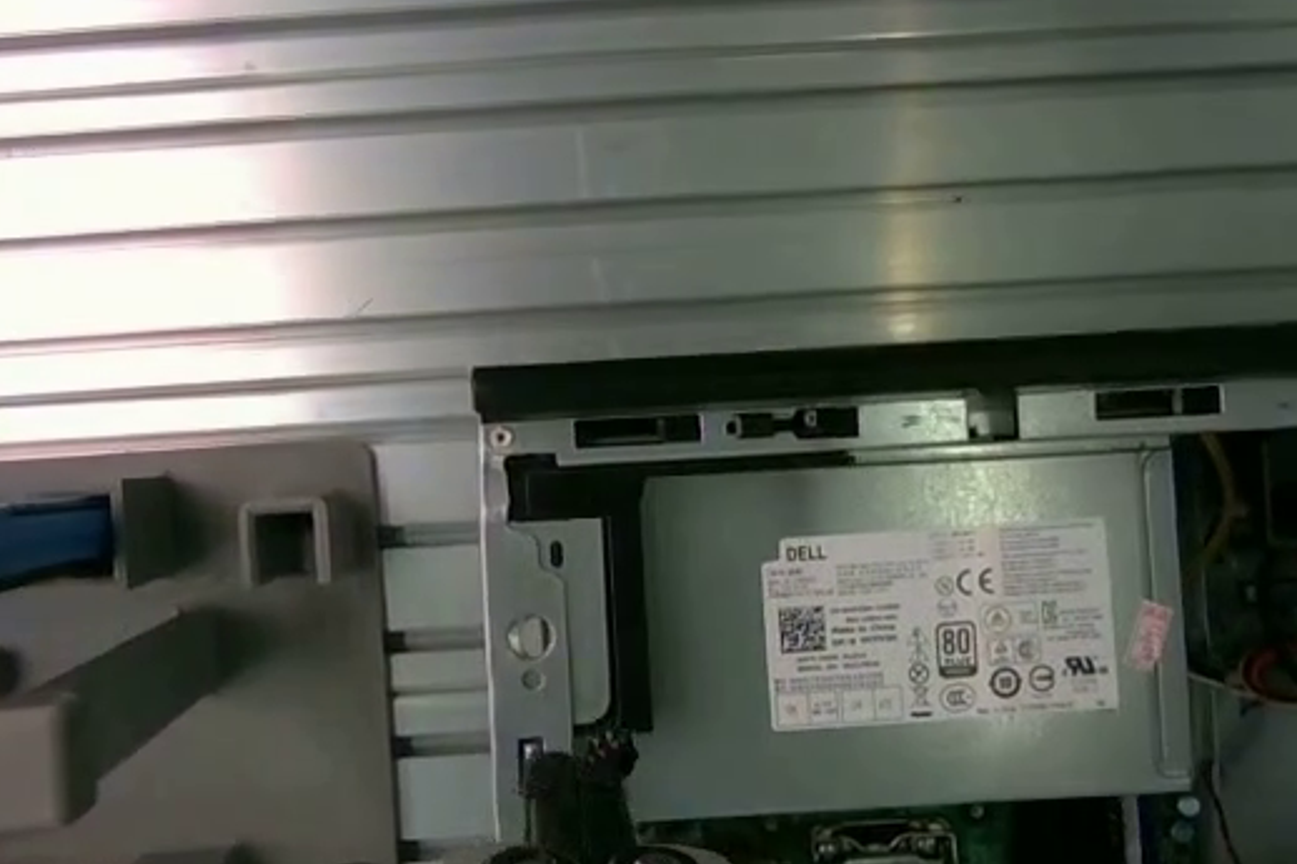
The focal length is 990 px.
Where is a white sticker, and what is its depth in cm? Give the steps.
Pixel: (980, 622)
Edges: (768, 636), (1110, 613)
Apparent size = √((1110 − 768)² + (636 − 613)²) = 343 px
True size ≈ 7.6 cm
Distance = focal length × true size ÷ apparent size = 990 × 7.6 ÷ 343 = 21.9 cm
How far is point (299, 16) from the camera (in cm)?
38.0
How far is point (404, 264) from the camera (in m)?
0.378
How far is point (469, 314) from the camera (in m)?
0.378
